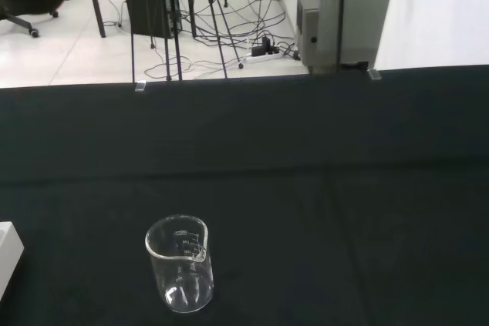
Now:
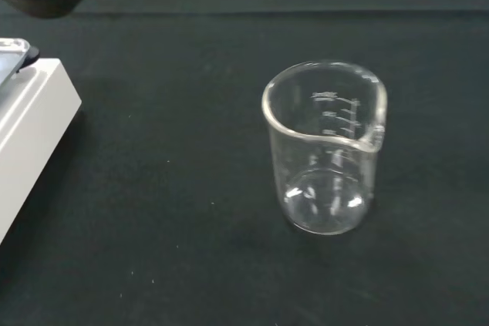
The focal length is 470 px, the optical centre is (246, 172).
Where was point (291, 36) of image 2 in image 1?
[167, 189]
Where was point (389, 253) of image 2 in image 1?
[225, 318]
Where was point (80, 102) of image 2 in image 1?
[23, 248]
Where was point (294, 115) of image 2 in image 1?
[164, 246]
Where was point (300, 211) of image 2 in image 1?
[175, 301]
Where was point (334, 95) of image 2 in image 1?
[186, 231]
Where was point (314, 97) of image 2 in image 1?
[175, 233]
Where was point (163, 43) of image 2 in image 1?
[80, 200]
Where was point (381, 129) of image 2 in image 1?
[205, 249]
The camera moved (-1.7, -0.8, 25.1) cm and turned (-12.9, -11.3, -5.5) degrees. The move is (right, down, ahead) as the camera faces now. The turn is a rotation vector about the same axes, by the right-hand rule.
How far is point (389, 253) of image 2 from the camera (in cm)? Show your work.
Same point in image 1: (225, 318)
Lens distortion: small
Corrected for the turn = (225, 318) rotated by (12.9, 11.3, 5.5) degrees = (309, 210)
Parallax in x = 309 - 389 = -80 px
Pixels from centre = 309 - 246 = 63 px
Depth = (focal length · move right - pixels from centre · move ahead) / parallax = (470 · (-1.7) - 63 · 25.1) / (-80) = (-799 - 1581.3) / (-80) = -2380.3 / (-80) = 29.8 cm
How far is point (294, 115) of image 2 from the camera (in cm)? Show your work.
Same point in image 1: (164, 246)
Lens distortion: small
Corrected for the turn = (164, 246) rotated by (12.9, 11.3, 5.5) degrees = (257, 135)
Parallax in x = 257 - 294 = -37 px
Pixels from centre = 257 - 246 = 11 px
Depth = (focal length · move right - pixels from centre · move ahead) / parallax = (470 · (-1.7) - 11 · 25.1) / (-37) = (-799 - 276.1) / (-37) = -1075.1 / (-37) = 29.1 cm
